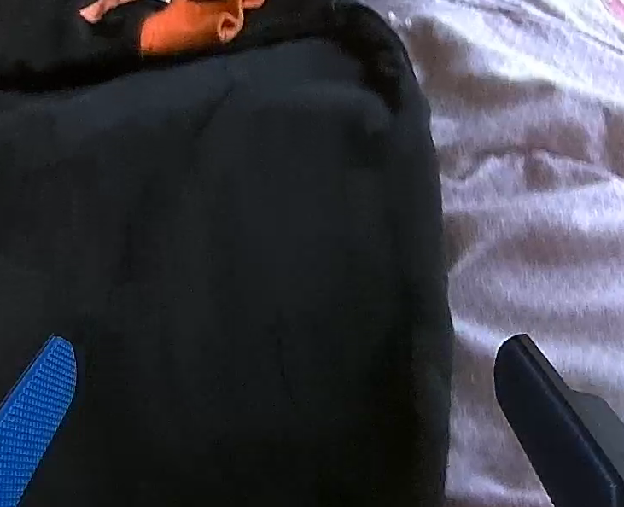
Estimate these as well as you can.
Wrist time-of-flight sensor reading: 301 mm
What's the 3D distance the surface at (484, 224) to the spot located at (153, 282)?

0.116 m

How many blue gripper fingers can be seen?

There is one blue gripper finger.

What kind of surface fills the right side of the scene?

It is a wrinkled, pale greyish-purple fabric.

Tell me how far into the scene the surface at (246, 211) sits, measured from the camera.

0.184 m

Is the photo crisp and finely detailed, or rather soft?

It is rather soft, with little fine detail in the dark areas.

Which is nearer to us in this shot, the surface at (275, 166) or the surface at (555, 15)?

the surface at (275, 166)

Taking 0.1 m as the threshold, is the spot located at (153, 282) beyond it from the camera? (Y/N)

Y

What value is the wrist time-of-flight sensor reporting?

301 mm

